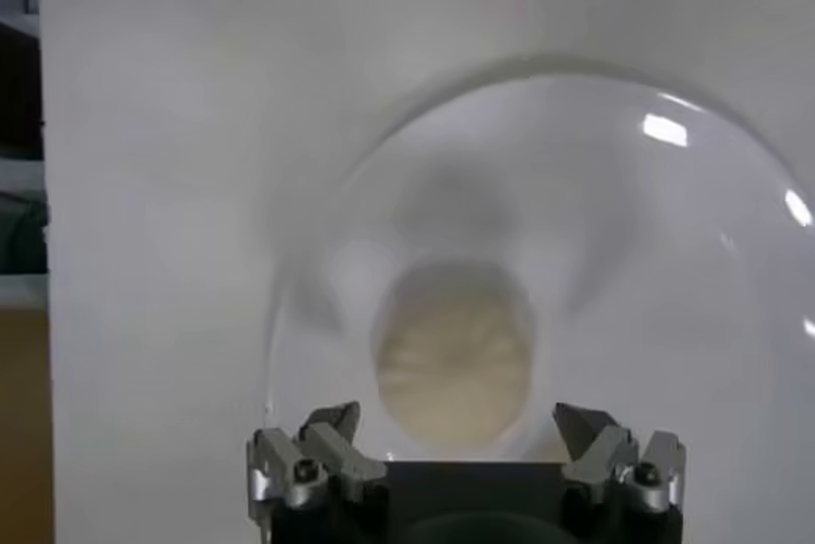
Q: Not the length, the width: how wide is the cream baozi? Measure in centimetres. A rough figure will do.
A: I'd say 8cm.
